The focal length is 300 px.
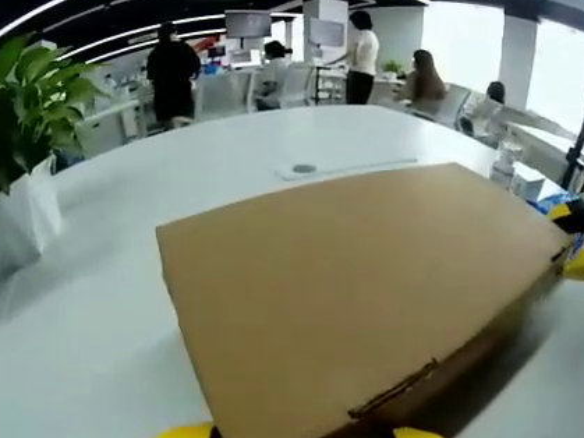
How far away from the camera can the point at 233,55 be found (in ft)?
9.469

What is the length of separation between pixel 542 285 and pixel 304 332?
15.7 cm

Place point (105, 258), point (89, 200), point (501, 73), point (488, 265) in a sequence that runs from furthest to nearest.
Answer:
point (501, 73) → point (89, 200) → point (105, 258) → point (488, 265)

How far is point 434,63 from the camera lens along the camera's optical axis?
2.119 meters

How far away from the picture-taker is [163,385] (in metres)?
0.170

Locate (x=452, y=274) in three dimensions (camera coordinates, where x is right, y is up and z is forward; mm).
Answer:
(76, -23, 124)

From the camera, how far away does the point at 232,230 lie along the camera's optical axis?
0.165 meters

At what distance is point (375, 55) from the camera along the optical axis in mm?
2907

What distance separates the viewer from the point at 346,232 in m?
0.161

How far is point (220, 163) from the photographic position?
1.655 feet

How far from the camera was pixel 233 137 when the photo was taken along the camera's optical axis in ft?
2.160

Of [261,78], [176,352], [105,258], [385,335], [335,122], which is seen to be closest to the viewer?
[385,335]

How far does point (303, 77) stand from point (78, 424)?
114.49 inches

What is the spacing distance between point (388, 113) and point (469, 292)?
1018mm

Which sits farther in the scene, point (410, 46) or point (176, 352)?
point (410, 46)

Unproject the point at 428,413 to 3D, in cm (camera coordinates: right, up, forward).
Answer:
(9.0, -12.2, 14.6)

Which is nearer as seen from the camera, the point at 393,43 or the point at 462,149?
the point at 462,149

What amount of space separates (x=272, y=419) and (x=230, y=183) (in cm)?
37.9

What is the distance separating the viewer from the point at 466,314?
10.1 cm

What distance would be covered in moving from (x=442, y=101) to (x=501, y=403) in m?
2.631

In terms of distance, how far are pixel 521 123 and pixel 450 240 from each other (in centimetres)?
459.9

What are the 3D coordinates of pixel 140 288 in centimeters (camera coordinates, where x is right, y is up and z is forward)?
(-15.0, -6.0, 25.6)

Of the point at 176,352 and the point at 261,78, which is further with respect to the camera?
the point at 261,78
